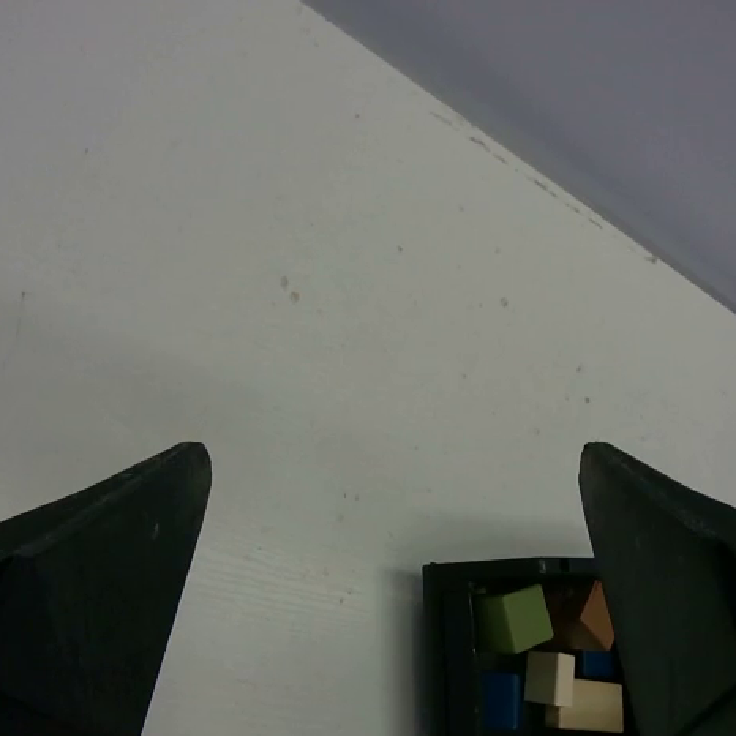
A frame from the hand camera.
If I poke the green block at 514,616 on its left side, will it slide toward the centre of the photo? No
To slide the green block at 514,616 to the nearest side edge of the photo, which way should it move, right or left? Right
